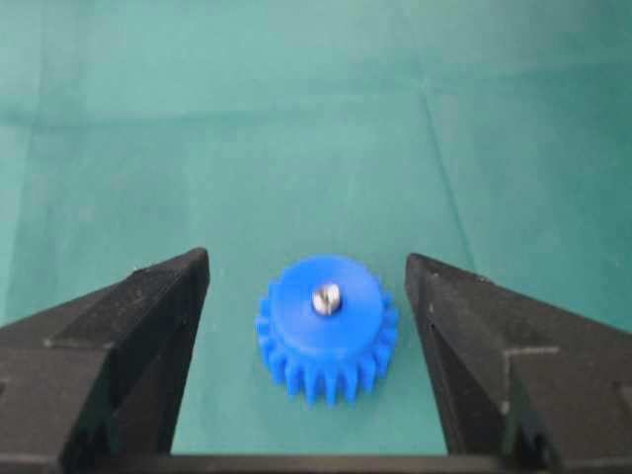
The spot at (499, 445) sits 0.113m from the camera.
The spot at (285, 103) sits 0.396m from the camera.
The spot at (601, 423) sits 0.080m from the camera.
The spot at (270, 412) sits 0.298m from the camera.
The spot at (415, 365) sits 0.308m from the camera.
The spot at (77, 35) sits 0.431m from the camera.
